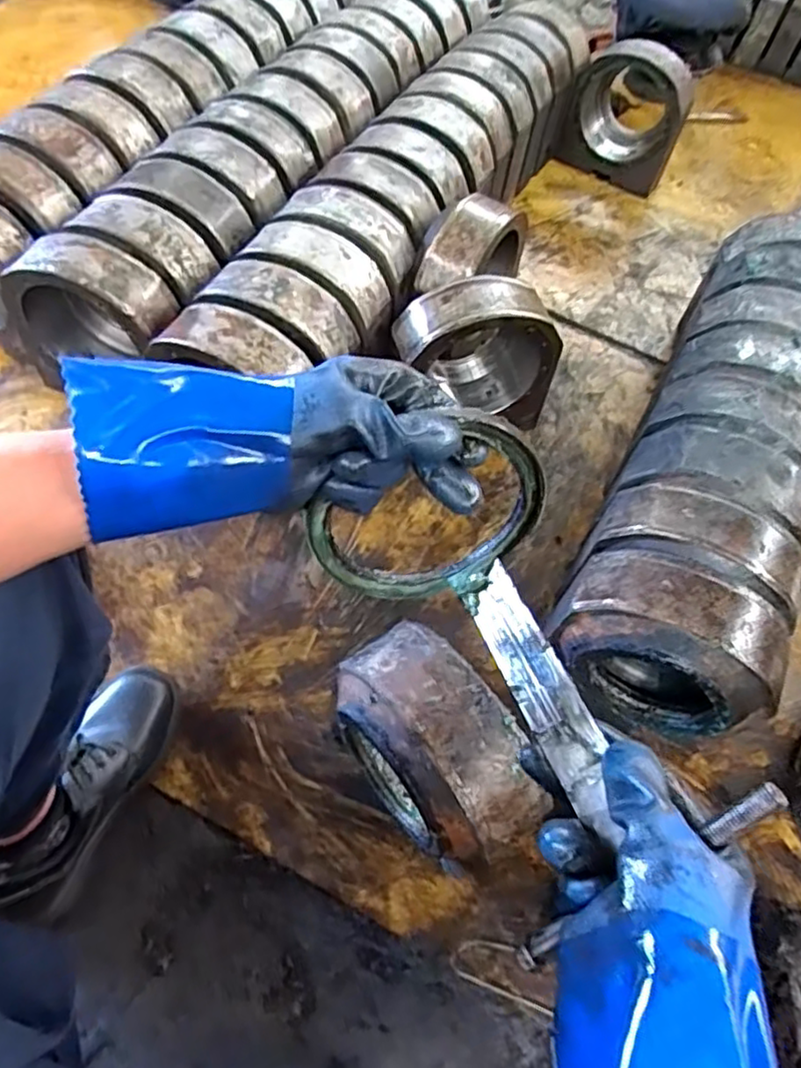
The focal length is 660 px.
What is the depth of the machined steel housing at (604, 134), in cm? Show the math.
Opposite edges: (657, 43), (598, 177)
Real span ≈ 30.5 cm
Span in pixels = √((657 − 598)² + (177 − 43)²) = 146 px
Distance from the camera = focal length × real span ÷ span in pixels = 660 × 30.5 ÷ 146 = 137.9 cm
